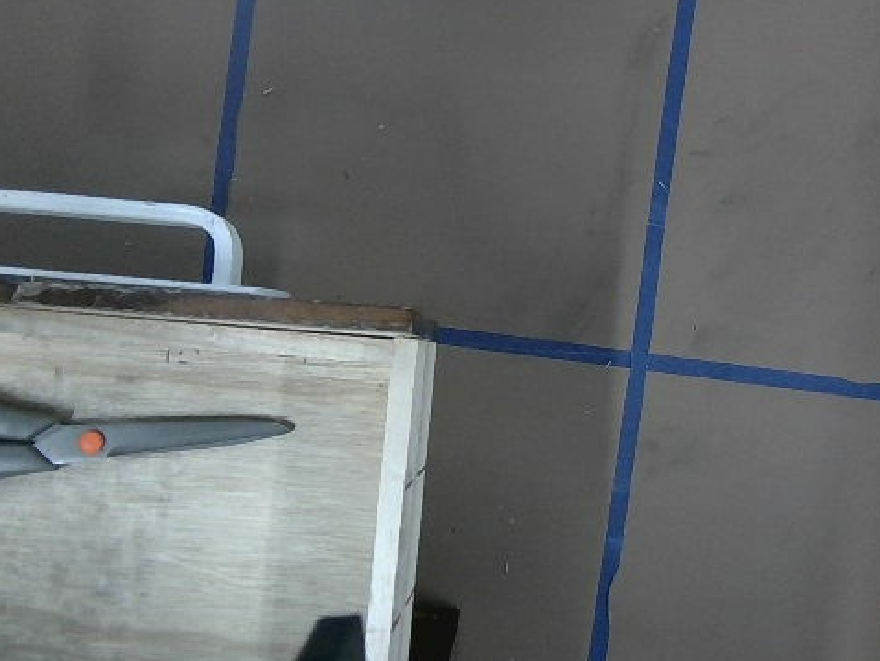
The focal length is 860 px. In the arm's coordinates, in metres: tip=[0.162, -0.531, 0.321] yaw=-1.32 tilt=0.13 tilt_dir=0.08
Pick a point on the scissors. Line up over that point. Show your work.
Scissors: pixel (10, 439)
Spot straight below the gripper: (571, 434)
Error right in the image ≈ -0.236 m
Error up in the image ≈ 0.017 m
Image right, in the arm's axes = (cos(yaw), sin(yaw)) = (cos(-1.32), sin(-1.32)) = (0.248, -0.969)
Image up, in the arm's axes = (-sin(yaw), cos(yaw)) = (0.969, 0.248)
Move = error right × image right + error up × image up = -0.236 × (0.248, -0.969) + 0.017 × (0.969, 0.248) = (-0.042, 0.233) m
Target = tip + move = (0.162, -0.531) + (-0.042, 0.233) = (0.120, -0.298) m
Length of the move = √((-0.042)² + 0.233²) = 0.237 m
Already lined up (within 0.02 m)? 0.237 ≥ 0.02, so no
